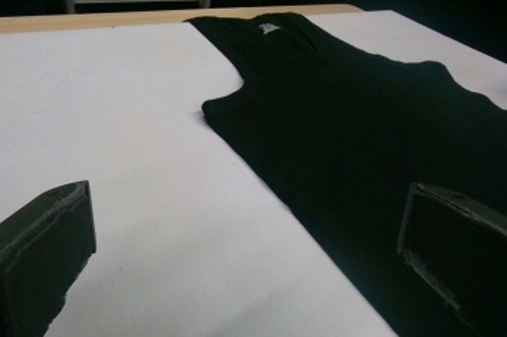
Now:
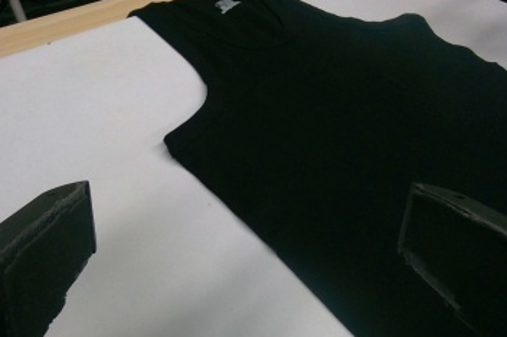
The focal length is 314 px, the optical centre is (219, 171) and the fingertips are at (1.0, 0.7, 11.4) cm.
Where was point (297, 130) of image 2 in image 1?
[321, 124]
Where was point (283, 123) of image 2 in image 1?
[308, 117]
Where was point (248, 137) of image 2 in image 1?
[276, 121]
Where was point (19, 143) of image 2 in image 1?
[74, 89]
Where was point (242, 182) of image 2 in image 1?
[267, 152]
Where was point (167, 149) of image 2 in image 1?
[203, 115]
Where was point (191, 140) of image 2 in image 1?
[225, 112]
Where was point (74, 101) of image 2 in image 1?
[126, 69]
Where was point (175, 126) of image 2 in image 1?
[212, 98]
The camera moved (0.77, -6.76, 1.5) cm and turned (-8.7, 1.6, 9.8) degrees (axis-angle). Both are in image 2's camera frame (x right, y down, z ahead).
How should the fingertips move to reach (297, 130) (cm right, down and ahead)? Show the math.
Same point in image 1: (321, 124)
Lens distortion: small
Corrected for the turn = (321, 124) rotated by (8.7, -1.6, -9.8) degrees = (301, 58)
Disparity in y = 58 - 130 = -72 px
Pixels from centre = 58 - 171 = -113 px
Depth = (focal length · move down - pixels from centre · move ahead) / disparity = (314 · (-6.76) - (-113) · 1.5) / (-72) = (-2122.64 - (-169.5)) / (-72) = -1953.14 / (-72) = 27.1 cm
Right of the camera = (x - centre x) · depth / focal length = (297 - 219) · 27.1 / 314 = 6.7 cm
Down from the camera = (y - centre y) · depth / focal length = (130 - 171) · 27.1 / 314 = -3.5 cm
From the fingertips = (right, down, depth) - fingertips = (6.7, -3.5, 27.1) - (1.0, 0.7, 11.4) = (5.7, -4.2, 15.7) cm
Between the fingers? no
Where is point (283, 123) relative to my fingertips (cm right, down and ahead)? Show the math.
Same point in image 1: (308, 117)
Lens distortion: small
Corrected for the turn = (308, 117) rotated by (8.7, -1.6, -9.8) degrees = (287, 53)
Disparity in y = 53 - 123 = -70 px
Pixels from centre = 53 - 171 = -118 px
Depth = (focal length · move down - pixels from centre · move ahead) / disparity = (314 · (-6.76) - (-118) · 1.5) / (-70) = (-2122.64 - (-177)) / (-70) = -1945.64 / (-70) = 27.8 cm
Right of the camera = (x - centre x) · depth / focal length = (283 - 219) · 27.8 / 314 = 5.7 cm
Down from the camera = (y - centre y) · depth / focal length = (123 - 171) · 27.8 / 314 = -4.2 cm
From the fingertips = (right, down, depth) - fingertips = (5.7, -4.2, 27.8) - (1.0, 0.7, 11.4) = (4.7, -4.9, 16.4) cm
Between the fingers? no
